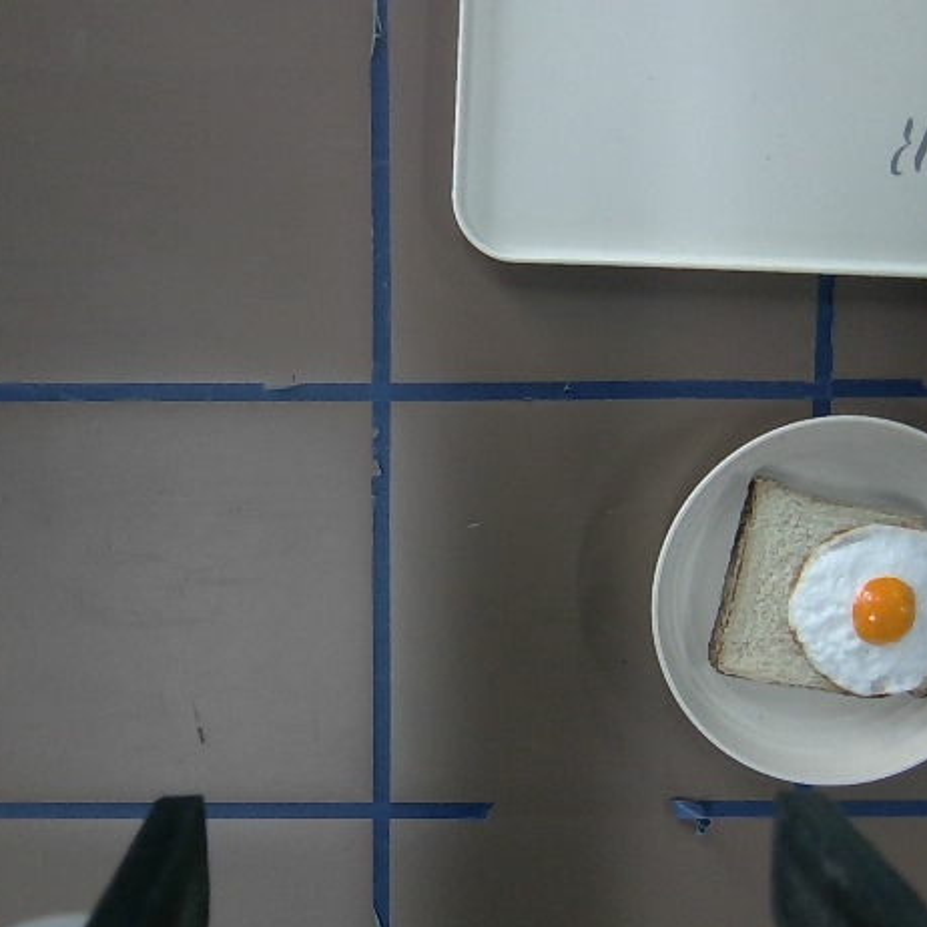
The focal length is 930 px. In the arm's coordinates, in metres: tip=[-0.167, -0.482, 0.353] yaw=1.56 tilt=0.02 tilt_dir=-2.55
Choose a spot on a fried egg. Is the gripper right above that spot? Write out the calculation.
Fried egg: at (877, 596)
Where the gripper would land: (437, 528)
Offset right in the picture ≈ 0.231 m
Offset up in the picture ≈ -0.034 m
Picture right, in the arm's axes = (cos(yaw), sin(yaw)) = (cos(1.56), sin(1.56)) = (0.011, 1.000)
Picture up, in the arm's axes = (-sin(yaw), cos(yaw)) = (-1.000, 0.011)
Move = offset right × picture right + offset up × picture up = 0.231 × (0.011, 1.000) + (-0.034) × (-1.000, 0.011) = (0.037, 0.231) m
New position = tip + move = (-0.167, -0.482) + (0.037, 0.231) = (-0.130, -0.251) m
Distance to move = √(0.037² + 0.231²) = 0.234 m
Lined up (within 0.02 m)? 0.234 ≥ 0.02, so no
